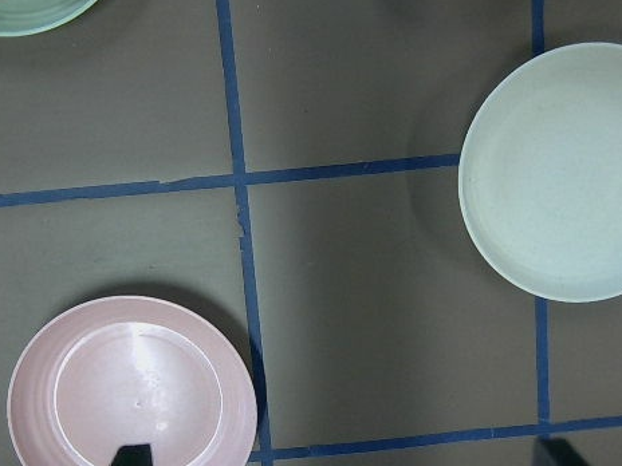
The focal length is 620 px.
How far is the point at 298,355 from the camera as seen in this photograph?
0.528 meters

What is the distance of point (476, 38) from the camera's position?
0.489 m

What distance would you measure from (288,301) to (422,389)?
0.457ft

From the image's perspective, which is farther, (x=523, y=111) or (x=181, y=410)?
(x=181, y=410)

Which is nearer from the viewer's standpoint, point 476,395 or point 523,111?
point 523,111

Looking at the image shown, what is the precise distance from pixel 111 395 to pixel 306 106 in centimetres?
29.3

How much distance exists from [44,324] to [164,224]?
5.23 inches

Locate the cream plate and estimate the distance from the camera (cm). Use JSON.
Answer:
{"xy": [586, 172], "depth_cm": 50.8}

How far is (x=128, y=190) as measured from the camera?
496mm

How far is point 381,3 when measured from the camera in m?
0.481

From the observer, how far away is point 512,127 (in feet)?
1.626

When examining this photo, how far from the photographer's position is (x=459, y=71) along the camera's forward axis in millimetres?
493

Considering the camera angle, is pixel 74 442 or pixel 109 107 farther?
pixel 74 442

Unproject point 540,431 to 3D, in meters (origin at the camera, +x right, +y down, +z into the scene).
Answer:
(0.202, 0.175, 0.551)

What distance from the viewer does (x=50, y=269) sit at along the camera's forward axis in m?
0.504

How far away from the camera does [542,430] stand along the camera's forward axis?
1.808ft

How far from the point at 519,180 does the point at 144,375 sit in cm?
35.0

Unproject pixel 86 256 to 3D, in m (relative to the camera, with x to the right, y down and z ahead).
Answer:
(-0.184, 0.019, 0.503)
